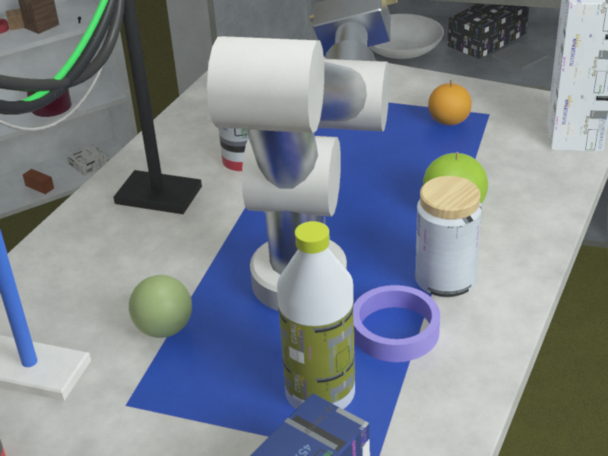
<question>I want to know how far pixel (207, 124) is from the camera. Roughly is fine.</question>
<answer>1.42 m.</answer>
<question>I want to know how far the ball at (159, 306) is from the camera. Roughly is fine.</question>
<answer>1.03 m.</answer>
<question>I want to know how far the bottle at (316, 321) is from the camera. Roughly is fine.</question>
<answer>0.90 m.</answer>
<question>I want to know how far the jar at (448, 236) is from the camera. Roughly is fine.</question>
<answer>1.05 m.</answer>
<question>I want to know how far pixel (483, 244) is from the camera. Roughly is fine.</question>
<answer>1.18 m.</answer>
